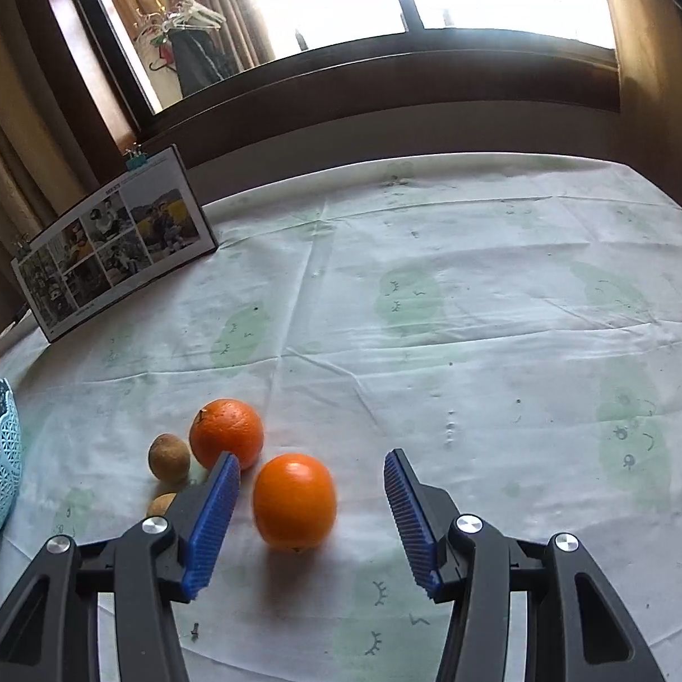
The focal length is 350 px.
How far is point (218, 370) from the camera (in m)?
0.233
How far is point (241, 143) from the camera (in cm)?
61.3
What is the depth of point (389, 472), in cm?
11.3
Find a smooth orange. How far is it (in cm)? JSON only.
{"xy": [295, 500], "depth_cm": 12.0}
